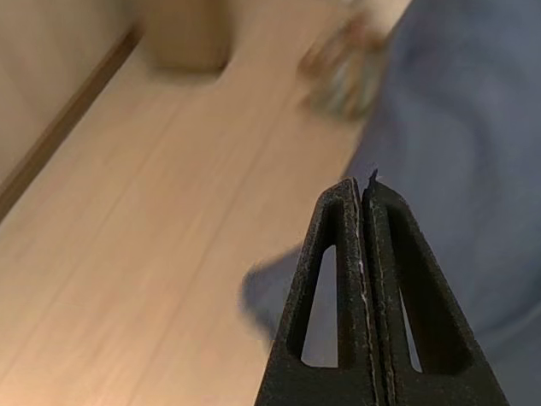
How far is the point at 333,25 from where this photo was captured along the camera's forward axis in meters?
1.445

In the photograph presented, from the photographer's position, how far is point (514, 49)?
1.119 feet

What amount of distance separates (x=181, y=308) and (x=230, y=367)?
15.0 cm

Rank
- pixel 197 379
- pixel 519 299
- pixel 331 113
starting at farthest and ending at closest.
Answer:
pixel 331 113, pixel 197 379, pixel 519 299

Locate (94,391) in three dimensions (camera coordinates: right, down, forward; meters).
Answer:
(-0.292, 0.315, 0.935)

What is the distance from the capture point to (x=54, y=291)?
1062 millimetres

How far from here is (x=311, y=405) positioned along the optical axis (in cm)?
7.6

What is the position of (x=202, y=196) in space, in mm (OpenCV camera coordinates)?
(-138, -13, 1158)

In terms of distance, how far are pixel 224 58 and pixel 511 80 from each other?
1.076 m

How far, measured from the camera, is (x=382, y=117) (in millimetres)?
359

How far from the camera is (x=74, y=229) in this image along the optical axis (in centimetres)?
114.5

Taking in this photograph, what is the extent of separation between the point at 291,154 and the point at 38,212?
0.539 metres

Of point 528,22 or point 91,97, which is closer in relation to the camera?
point 528,22

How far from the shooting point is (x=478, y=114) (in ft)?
1.063

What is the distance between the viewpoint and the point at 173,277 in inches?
41.37

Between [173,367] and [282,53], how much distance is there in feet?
2.690

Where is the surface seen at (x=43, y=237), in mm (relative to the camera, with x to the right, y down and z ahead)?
(-453, 70, 1142)

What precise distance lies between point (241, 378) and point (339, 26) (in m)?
0.937

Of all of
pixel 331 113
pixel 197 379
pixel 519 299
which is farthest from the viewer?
pixel 331 113

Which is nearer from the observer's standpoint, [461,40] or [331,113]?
[461,40]

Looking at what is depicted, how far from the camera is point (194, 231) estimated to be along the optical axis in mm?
1110

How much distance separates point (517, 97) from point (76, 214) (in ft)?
3.304

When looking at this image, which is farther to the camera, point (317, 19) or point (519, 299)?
point (317, 19)
